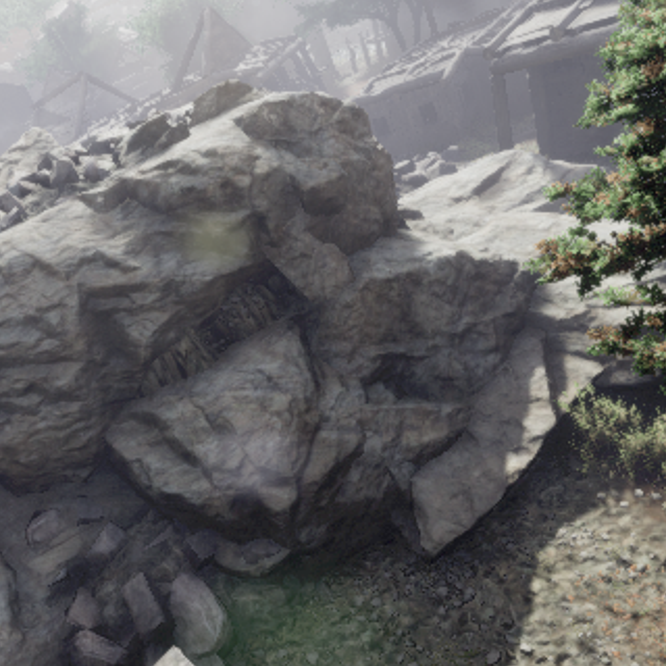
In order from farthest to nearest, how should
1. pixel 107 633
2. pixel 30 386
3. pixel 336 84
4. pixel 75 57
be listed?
1. pixel 75 57
2. pixel 336 84
3. pixel 30 386
4. pixel 107 633

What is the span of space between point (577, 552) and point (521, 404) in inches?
104

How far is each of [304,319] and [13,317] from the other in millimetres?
5315

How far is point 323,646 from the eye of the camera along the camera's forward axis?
9.81 metres

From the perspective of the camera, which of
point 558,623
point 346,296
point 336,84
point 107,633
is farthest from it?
point 336,84

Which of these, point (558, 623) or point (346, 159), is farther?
point (346, 159)

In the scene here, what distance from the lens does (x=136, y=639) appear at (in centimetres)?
995

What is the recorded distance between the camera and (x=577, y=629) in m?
9.17

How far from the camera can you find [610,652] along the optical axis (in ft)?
28.9

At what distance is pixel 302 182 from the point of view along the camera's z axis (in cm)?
1247

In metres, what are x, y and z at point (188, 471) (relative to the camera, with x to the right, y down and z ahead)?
(-2.40, 2.24, 10.59)

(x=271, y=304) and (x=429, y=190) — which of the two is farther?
(x=429, y=190)

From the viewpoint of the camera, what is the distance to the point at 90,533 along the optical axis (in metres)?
11.3

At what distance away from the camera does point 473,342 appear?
13.1 m

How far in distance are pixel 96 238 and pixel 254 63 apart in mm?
27558

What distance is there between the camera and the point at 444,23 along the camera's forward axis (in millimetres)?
52084

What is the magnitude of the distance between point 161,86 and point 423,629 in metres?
63.5

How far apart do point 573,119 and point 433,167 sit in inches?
180

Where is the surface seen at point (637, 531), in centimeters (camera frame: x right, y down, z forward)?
(422, 282, 1027)

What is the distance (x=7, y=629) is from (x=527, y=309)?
35.5ft

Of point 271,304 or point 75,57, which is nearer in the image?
point 271,304

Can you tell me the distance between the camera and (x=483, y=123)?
29888 millimetres

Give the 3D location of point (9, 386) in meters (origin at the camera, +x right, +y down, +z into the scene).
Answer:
(-5.68, 0.92, 10.91)
